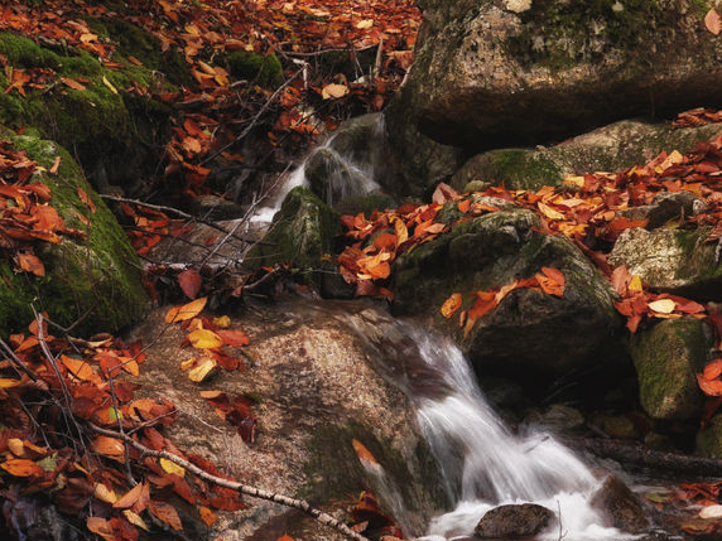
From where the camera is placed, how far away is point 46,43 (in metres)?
7.11

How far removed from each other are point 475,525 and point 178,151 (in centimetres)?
446

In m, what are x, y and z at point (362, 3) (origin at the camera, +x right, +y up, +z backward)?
(0.03, 3.13, -10.62)

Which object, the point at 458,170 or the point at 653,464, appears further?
the point at 458,170

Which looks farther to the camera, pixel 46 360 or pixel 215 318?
pixel 215 318

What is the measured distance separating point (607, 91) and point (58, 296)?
4348 millimetres

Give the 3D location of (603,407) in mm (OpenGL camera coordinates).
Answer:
(1554, -879, -5614)

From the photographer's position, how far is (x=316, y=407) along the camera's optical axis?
4.75 meters

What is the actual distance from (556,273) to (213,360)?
2060 millimetres

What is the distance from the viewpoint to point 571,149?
6912 millimetres

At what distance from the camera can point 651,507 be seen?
460 cm

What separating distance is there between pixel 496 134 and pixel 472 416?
2.84m

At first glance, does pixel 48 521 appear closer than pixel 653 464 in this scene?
Yes

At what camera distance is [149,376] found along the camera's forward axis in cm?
466

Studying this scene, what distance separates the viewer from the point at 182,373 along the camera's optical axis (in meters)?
4.76

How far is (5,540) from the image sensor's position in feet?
11.6

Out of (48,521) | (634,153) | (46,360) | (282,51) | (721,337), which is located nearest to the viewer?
(48,521)

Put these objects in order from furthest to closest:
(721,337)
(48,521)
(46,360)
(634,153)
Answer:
(634,153), (721,337), (46,360), (48,521)

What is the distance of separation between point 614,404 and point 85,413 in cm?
327

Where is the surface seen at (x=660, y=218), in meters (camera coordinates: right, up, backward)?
(1.97, 0.34, -5.79)

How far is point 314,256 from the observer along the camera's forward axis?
6.15 m

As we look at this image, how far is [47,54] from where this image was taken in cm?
686

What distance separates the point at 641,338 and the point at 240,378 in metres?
2.40
